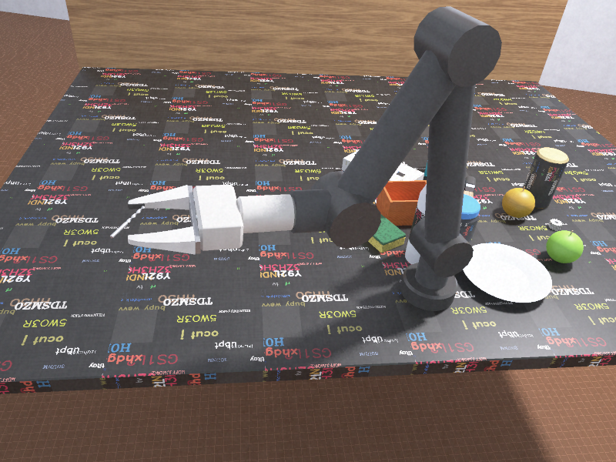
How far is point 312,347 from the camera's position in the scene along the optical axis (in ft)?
2.533

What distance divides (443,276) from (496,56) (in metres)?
0.353

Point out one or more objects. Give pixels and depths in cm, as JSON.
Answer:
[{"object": "bin", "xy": [400, 208], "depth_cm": 101.3}, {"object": "can", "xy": [545, 175], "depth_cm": 107.6}, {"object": "plate", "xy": [508, 273], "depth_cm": 93.8}]

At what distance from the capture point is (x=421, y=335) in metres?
0.808

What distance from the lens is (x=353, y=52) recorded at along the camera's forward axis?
1.658 metres

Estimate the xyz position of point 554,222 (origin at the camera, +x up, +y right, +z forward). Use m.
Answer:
(0.019, 0.518, 1.067)

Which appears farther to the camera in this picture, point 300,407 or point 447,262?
point 300,407

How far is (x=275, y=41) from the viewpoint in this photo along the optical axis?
1.610m

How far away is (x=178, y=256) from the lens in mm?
915

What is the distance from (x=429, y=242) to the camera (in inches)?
31.31

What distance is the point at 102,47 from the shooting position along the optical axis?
5.131 ft

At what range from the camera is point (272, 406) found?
1.542 metres

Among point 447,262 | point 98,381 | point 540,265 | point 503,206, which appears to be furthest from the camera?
point 503,206

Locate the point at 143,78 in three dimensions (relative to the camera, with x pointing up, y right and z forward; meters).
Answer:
(0.466, -0.504, 1.552)

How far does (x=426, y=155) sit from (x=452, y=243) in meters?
0.568

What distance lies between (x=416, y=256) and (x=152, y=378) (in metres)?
0.497

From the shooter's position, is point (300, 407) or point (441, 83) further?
point (300, 407)
